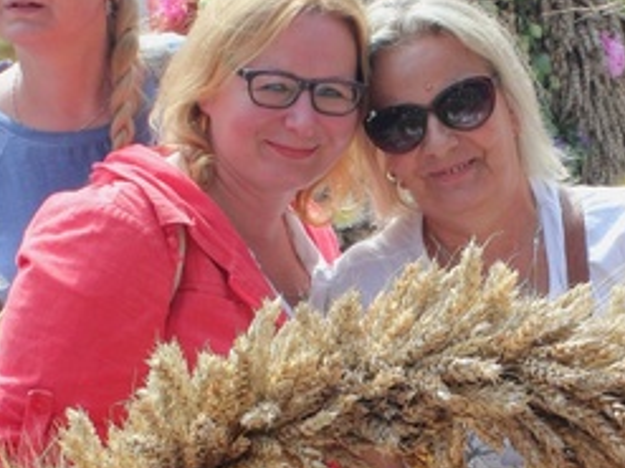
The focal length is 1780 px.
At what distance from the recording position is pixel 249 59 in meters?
2.42

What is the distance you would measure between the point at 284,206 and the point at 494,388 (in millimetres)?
1132

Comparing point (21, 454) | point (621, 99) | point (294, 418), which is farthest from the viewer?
point (621, 99)

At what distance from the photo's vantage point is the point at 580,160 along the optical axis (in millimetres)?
3678

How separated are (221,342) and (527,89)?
0.61 metres

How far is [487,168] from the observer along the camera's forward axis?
97.7 inches

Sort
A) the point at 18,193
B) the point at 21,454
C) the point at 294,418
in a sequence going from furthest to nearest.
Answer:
the point at 18,193 → the point at 21,454 → the point at 294,418

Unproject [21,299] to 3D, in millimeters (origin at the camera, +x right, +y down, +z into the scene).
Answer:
(-363, 84, 2277)

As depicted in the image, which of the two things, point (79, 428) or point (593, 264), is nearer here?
point (79, 428)

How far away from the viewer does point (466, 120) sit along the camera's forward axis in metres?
2.43

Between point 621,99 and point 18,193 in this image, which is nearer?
point 18,193

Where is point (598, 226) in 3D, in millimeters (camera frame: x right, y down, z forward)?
(411, -12, 2536)

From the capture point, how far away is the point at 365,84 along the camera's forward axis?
2453 millimetres

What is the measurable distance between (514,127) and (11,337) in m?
0.76

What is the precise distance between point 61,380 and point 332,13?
2.06ft

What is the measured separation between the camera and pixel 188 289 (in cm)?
230

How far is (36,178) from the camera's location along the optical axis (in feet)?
10.3

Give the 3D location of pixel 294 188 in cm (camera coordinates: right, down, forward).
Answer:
(-2, -6, 247)

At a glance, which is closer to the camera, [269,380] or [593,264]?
[269,380]

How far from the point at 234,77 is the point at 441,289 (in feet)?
3.22

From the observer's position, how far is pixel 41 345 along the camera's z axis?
2217 mm

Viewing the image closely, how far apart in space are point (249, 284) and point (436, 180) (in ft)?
1.09

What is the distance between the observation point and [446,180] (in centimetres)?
248
